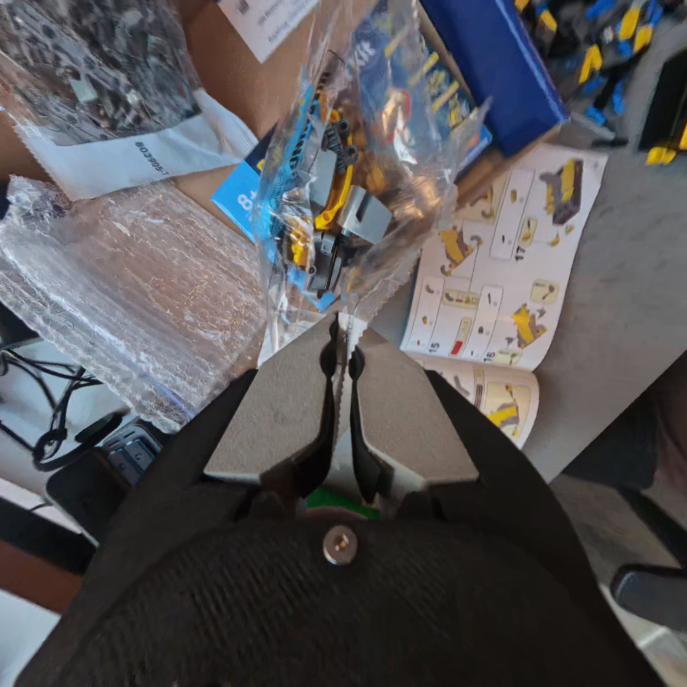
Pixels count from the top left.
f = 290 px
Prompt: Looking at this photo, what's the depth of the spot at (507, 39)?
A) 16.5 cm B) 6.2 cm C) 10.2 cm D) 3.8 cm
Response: A)

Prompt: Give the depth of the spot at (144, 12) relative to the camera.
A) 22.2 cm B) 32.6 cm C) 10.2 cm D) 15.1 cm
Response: D)

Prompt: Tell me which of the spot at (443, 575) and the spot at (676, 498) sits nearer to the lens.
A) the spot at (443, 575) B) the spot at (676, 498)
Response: A)

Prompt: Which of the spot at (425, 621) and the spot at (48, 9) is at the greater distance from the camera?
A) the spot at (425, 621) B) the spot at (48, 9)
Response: B)

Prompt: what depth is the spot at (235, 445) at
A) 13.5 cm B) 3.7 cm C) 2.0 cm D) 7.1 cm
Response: D)

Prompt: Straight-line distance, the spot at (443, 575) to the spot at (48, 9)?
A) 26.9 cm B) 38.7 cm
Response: A)

